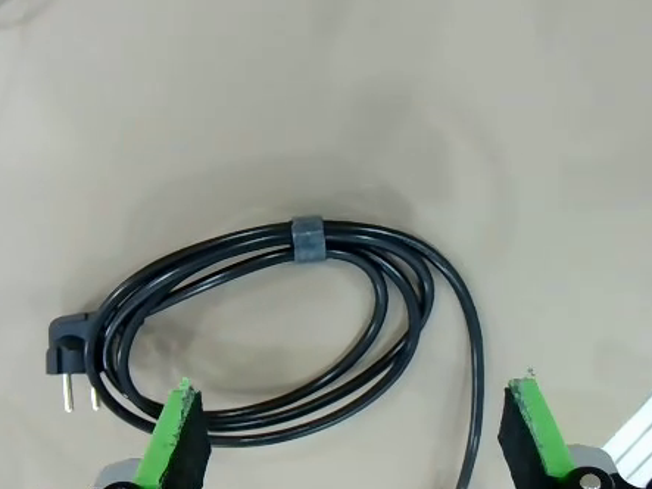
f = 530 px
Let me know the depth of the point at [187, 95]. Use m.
I'd say 0.227 meters.

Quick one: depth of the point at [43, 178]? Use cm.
That's 24.0 centimeters.

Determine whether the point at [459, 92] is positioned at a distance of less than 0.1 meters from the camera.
No

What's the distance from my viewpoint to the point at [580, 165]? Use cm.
Around 22.4 centimeters.

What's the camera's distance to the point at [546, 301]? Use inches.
Close to 9.5 inches.

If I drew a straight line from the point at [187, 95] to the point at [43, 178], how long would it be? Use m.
0.087 meters

